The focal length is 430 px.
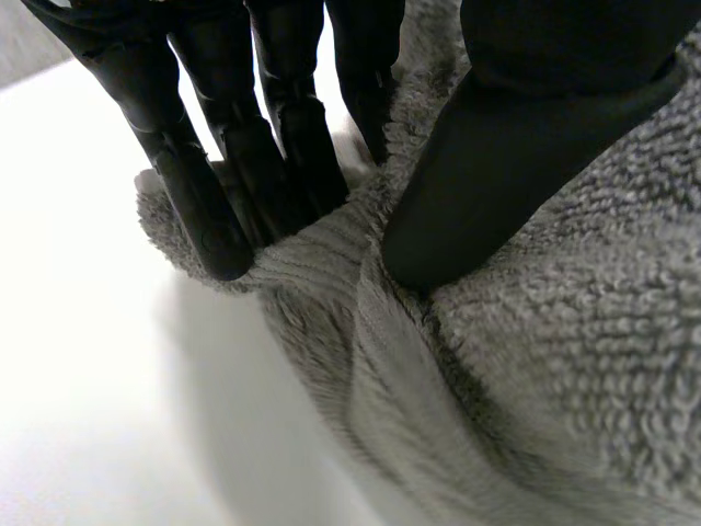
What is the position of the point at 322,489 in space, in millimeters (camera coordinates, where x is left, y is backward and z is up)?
(16, -234, -122)

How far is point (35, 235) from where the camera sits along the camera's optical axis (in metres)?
0.36

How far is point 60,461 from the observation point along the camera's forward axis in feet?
0.81

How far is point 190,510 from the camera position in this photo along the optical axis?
0.753 ft

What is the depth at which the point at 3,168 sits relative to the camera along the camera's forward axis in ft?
1.36

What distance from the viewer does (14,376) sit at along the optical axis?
0.908ft

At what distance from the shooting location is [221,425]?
0.847 ft

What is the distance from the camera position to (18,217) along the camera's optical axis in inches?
14.58

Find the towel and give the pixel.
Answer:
(548, 363)

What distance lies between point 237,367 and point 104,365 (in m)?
0.09

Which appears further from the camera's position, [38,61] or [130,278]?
[38,61]

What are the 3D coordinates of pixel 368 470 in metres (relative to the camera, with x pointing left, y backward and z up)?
(-0.010, -0.240, -0.114)

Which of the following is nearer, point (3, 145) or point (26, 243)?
point (26, 243)

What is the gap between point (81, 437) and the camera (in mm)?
254

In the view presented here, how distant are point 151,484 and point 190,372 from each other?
0.07 metres

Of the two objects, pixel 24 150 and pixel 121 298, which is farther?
pixel 24 150

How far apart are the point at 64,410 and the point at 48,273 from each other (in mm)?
120

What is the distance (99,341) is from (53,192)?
0.18m
